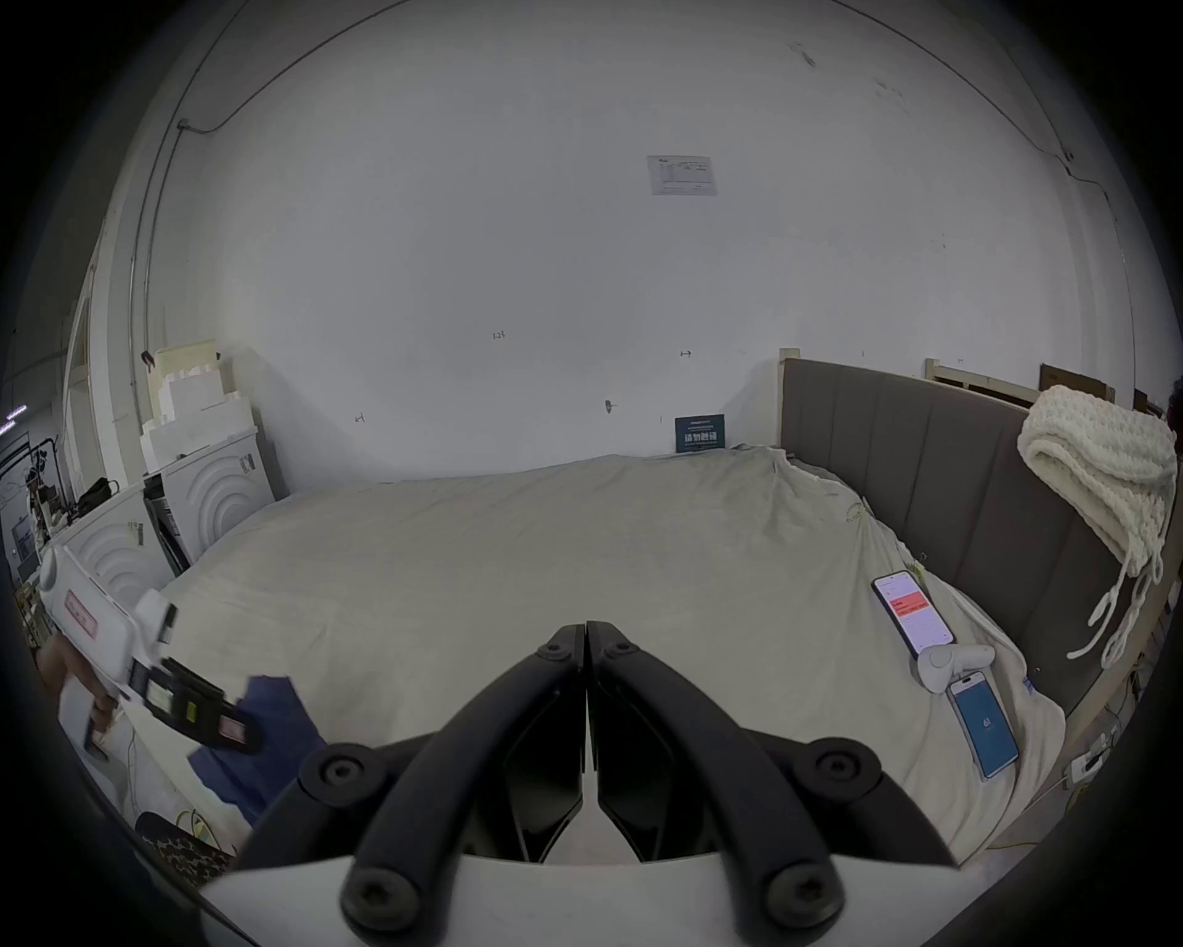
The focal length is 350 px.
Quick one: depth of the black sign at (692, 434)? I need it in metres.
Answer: 1.180
